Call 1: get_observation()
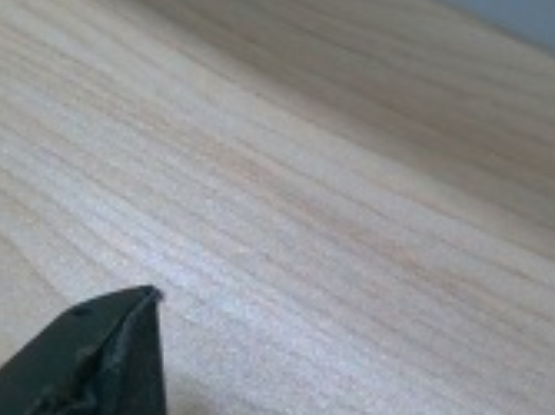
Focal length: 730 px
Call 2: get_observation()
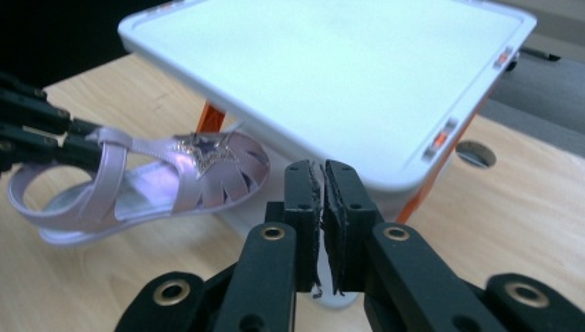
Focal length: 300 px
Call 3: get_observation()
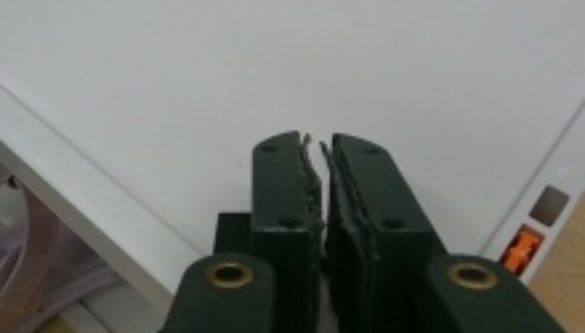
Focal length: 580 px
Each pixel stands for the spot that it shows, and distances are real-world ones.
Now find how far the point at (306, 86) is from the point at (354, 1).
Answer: 4 centimetres
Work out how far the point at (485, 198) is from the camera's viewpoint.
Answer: 12 centimetres
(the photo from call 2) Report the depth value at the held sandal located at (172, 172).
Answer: 24 centimetres
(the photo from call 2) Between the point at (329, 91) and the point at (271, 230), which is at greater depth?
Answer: The point at (329, 91)
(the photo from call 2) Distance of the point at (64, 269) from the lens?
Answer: 27 centimetres
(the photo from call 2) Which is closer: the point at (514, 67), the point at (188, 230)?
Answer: The point at (188, 230)
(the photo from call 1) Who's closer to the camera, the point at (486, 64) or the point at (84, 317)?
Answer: The point at (84, 317)
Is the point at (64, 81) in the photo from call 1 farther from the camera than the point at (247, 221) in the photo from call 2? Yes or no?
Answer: No
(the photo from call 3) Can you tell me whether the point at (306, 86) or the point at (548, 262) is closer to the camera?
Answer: The point at (306, 86)
